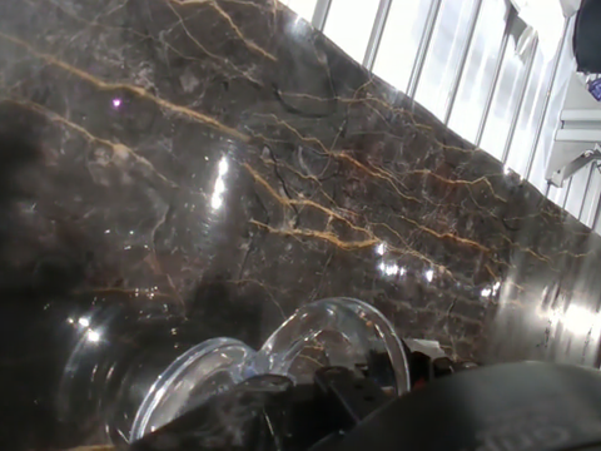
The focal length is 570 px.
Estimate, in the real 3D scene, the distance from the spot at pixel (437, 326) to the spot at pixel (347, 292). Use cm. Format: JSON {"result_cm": 11.1}
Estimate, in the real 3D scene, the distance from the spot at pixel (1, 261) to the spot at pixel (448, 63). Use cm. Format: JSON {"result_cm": 29.5}
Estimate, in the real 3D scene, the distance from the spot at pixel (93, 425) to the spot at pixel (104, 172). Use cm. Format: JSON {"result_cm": 10.4}
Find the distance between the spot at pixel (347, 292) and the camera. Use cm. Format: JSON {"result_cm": 33.5}
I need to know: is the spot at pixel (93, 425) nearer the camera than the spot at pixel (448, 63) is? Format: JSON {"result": true}
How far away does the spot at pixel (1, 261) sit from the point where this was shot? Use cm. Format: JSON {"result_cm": 19.8}
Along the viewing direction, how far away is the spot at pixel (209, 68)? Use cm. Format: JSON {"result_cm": 24.6}
